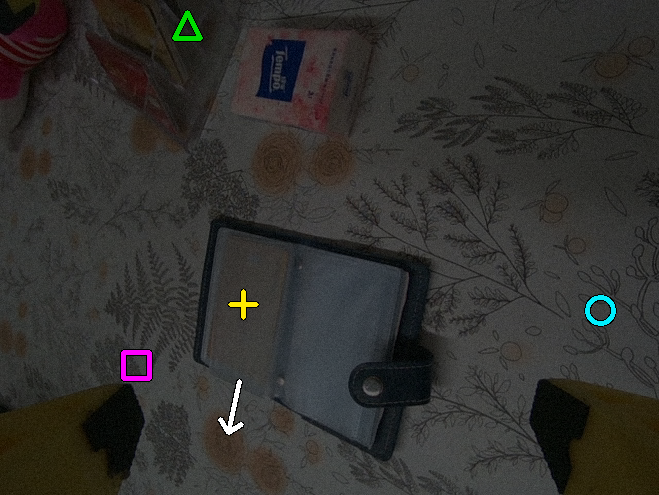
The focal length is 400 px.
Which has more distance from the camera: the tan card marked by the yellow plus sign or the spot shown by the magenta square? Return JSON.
{"answer": "spot shown by the magenta square"}
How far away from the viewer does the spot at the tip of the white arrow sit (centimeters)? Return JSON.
{"answer_cm": 27.5}
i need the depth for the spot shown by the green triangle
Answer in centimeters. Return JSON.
{"answer_cm": 25.2}
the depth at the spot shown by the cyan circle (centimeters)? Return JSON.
{"answer_cm": 16.6}
